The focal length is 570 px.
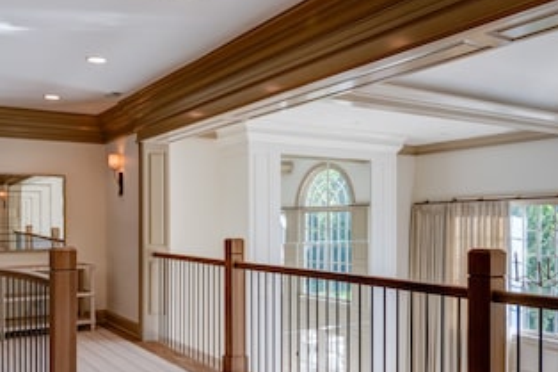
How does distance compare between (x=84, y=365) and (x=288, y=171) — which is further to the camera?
(x=288, y=171)

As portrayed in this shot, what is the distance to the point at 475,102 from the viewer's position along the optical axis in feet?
18.5

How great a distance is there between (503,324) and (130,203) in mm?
4227

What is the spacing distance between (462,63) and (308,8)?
73.0 inches

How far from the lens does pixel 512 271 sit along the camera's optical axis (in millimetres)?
7526

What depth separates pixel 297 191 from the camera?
25.5ft

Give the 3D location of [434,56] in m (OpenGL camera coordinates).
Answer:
(0.75, 0.62, -2.88)

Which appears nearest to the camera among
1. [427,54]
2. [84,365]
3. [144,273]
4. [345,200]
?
[427,54]

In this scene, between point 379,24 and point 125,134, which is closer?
point 379,24

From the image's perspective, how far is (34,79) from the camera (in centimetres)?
489

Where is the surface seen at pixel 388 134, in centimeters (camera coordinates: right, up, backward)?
(139, 65, -752)

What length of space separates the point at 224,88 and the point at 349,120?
2601 millimetres

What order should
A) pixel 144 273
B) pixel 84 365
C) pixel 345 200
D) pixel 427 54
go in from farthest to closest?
1. pixel 345 200
2. pixel 144 273
3. pixel 84 365
4. pixel 427 54

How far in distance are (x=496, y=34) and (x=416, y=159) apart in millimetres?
6155

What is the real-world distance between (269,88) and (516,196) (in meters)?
4.71

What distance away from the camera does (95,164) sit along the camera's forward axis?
6.56 metres

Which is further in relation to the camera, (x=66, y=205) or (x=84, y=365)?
(x=66, y=205)

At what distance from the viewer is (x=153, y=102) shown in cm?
531

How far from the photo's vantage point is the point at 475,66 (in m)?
4.83

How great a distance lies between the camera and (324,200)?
7757mm

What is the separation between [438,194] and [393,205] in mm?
907

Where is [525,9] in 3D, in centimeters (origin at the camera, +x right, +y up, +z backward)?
(96, 68, -236)

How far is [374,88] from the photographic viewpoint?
4.84 m
